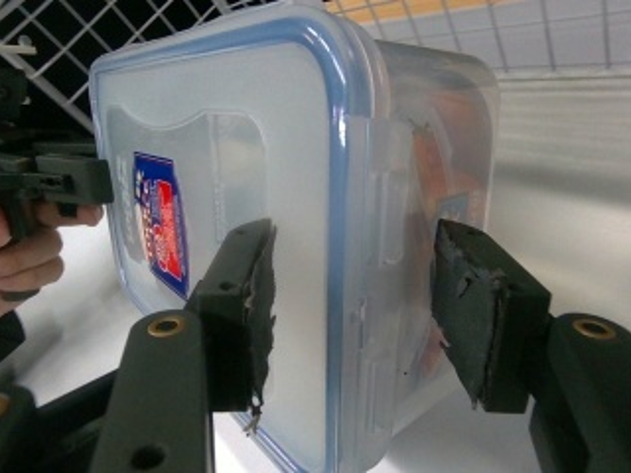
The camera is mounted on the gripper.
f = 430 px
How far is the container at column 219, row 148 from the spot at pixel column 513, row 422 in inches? ~5.4 inches.
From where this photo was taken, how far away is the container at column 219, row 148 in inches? ~5.0 inches.
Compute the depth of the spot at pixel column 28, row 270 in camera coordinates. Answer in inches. ~11.1 inches.
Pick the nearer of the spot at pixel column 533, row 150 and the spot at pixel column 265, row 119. The spot at pixel column 265, row 119.
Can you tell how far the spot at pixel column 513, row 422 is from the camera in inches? ~6.0 inches.
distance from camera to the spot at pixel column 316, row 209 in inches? ~3.5 inches.
